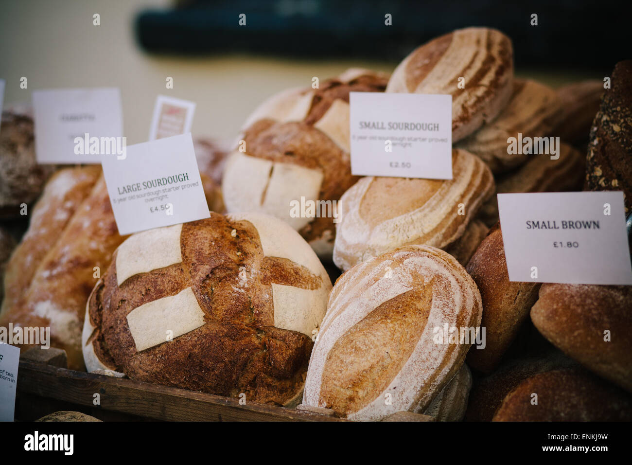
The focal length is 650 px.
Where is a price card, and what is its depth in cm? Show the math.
Location: (155, 185)
Endpoints: (111, 199), (199, 172)
Span in the image = √((199 - 111)² + (199 - 172)²) = 92 px
Actual span ≈ 9.6 cm
Depth = focal length × actual span / span in the image = 650 × 9.6 / 92 = 67.8 cm
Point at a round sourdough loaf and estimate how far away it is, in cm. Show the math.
Location: (210, 307)
Endpoints: (86, 317), (325, 300)
Span in the image = √((325 - 86)² + (317 - 300)²) = 240 px
Actual span ≈ 23.6 cm
Depth = focal length × actual span / span in the image = 650 × 23.6 / 240 = 63.9 cm
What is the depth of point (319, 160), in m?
0.77
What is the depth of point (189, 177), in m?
0.67
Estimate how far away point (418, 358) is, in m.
0.55
